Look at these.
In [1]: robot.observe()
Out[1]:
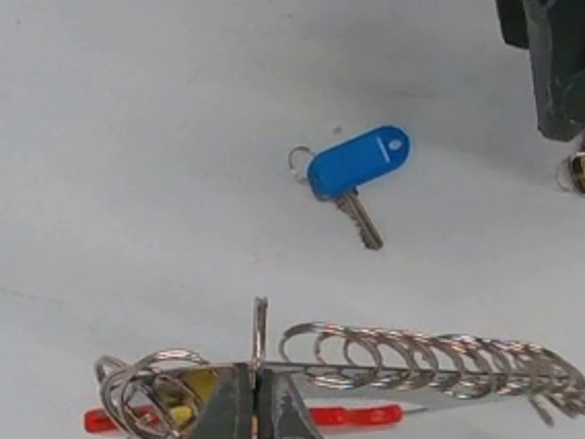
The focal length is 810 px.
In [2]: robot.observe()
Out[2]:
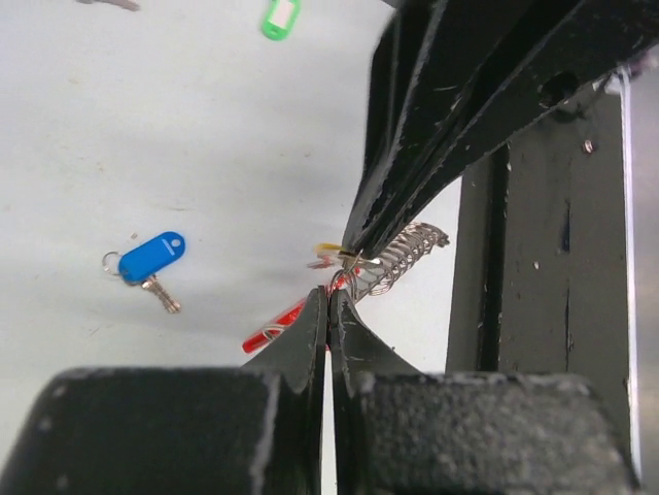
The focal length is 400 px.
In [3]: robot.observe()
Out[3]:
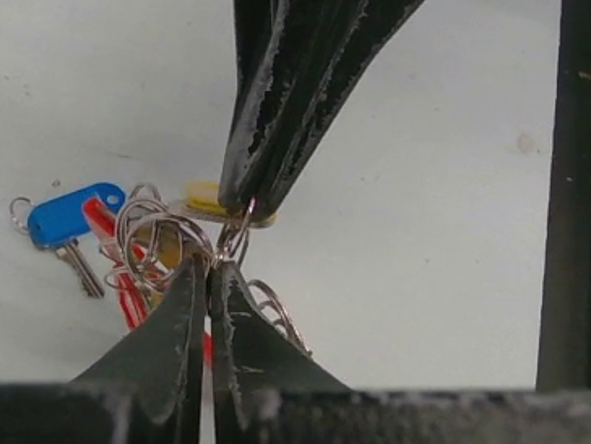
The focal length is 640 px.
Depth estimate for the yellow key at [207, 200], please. About 14.7 cm
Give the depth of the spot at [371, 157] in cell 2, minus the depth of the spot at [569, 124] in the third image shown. -25.7 cm
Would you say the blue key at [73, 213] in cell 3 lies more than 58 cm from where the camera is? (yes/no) No
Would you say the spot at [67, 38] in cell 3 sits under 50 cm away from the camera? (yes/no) Yes
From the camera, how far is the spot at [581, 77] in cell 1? About 26.6 cm
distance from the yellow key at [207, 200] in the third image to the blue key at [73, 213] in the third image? About 16.8 cm
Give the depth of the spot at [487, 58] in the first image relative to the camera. About 37.4 cm
